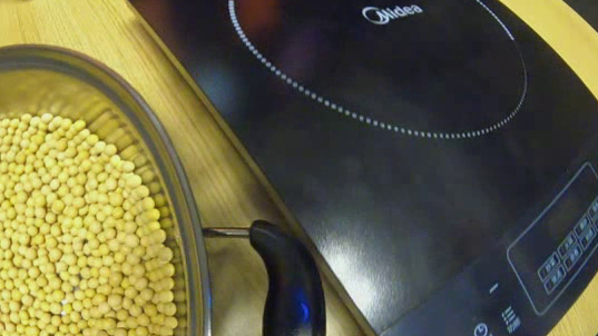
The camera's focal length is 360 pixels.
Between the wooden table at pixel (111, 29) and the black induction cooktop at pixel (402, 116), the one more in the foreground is the black induction cooktop.
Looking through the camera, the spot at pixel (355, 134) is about 6.0 in away.
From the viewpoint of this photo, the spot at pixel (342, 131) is 6.0 in away.
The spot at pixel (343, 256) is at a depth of 5.1 in.
